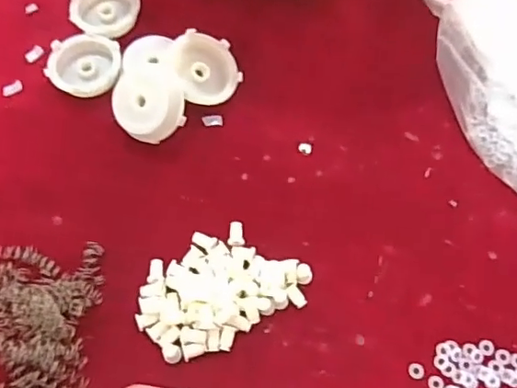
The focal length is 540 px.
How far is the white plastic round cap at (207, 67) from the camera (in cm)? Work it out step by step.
Edges: (194, 28), (194, 104)
Actual size ≈ 6.1 cm
Size in pixels = 104 − 28 = 76 px
Distance = focal length × actual size ÷ size in pixels = 540 × 6.1 ÷ 76 = 43.3 cm
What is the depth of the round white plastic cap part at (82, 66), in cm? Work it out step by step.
Edges: (43, 69), (120, 69)
Actual size ≈ 6.4 cm
Size in pixels = 120 − 43 = 77 px
Distance = focal length × actual size ÷ size in pixels = 540 × 6.4 ÷ 77 = 44.9 cm
